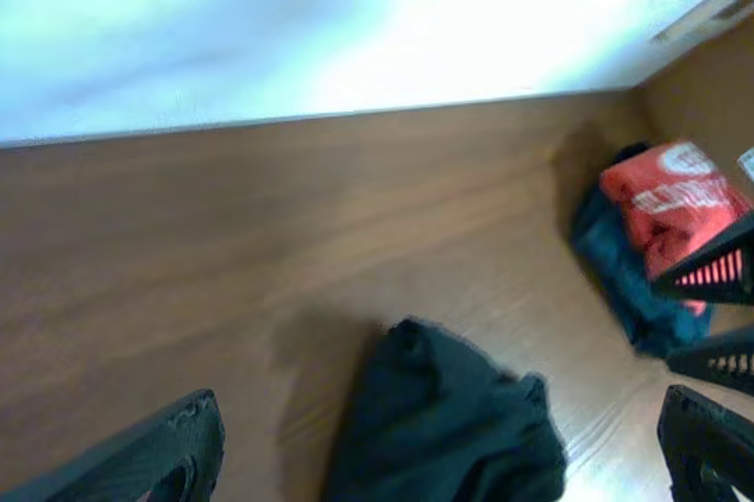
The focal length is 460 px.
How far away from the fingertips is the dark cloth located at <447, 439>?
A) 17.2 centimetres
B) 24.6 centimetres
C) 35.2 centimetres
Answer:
B)
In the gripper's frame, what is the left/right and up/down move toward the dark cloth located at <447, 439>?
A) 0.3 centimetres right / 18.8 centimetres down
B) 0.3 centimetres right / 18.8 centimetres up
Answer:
A)
